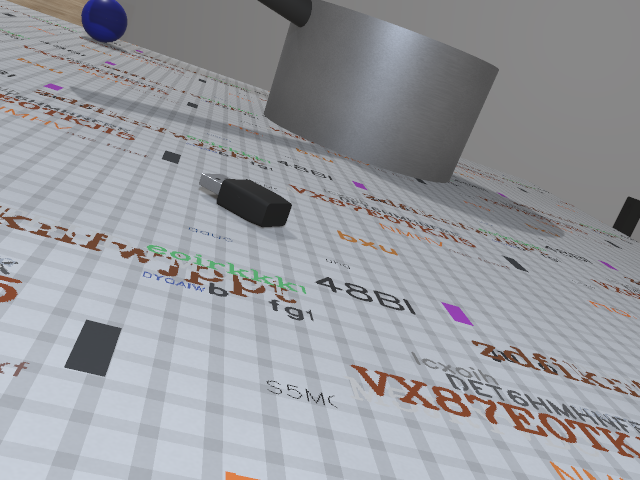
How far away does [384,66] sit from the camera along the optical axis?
45.0 centimetres

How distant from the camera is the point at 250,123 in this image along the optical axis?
17.94 inches

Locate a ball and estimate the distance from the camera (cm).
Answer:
(104, 20), 59.0 cm

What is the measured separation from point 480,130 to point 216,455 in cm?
363.7

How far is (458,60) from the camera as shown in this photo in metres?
0.46

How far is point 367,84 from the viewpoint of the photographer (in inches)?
17.90

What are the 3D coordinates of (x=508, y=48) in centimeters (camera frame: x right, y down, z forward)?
(100.1, -101.7, 346.4)

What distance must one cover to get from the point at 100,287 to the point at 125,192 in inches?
2.98

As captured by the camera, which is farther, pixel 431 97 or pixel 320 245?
pixel 431 97

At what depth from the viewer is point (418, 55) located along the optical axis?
447 mm

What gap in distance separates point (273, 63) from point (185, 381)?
414.4cm

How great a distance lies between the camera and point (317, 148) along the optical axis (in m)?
0.45

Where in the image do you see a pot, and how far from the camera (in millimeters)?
(375, 89), 455 millimeters

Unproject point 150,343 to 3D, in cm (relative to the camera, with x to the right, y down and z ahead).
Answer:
(-3.4, 2.1, 12.9)

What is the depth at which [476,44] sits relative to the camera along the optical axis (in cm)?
353.6

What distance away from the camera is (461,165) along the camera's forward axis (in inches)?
27.64

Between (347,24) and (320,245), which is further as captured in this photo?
(347,24)

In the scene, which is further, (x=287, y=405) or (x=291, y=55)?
(x=291, y=55)

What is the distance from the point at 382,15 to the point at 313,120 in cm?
351.3
